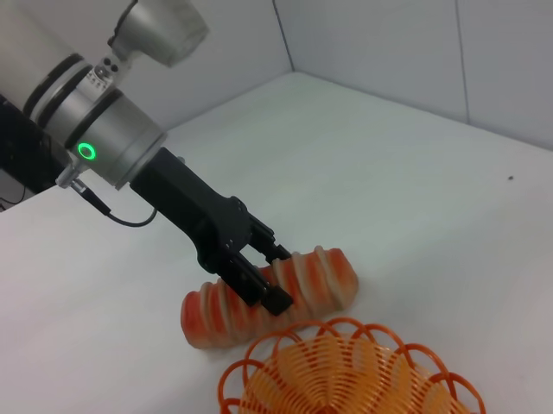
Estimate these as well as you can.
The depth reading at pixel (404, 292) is 0.475 metres.
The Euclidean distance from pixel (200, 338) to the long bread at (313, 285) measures 0.112 metres.
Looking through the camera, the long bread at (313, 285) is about 0.450 metres away.
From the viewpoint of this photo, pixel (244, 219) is 0.428 metres away.
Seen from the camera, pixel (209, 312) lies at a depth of 0.461 metres.
